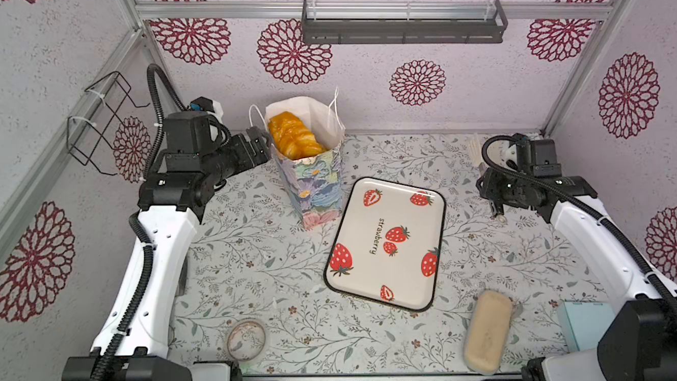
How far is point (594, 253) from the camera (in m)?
0.514
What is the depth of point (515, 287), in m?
0.916
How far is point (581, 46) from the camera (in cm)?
105.4
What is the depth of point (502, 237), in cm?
100.5
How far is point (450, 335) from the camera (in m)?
0.843
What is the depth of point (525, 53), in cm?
107.3
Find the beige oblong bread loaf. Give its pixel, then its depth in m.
(490, 317), 0.838 m
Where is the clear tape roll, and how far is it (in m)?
(248, 336), 0.843 m
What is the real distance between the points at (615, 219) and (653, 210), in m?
0.139
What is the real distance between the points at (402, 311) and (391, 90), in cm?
64.5
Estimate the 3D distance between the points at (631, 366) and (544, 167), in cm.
31.7
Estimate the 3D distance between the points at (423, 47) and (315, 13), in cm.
31.7
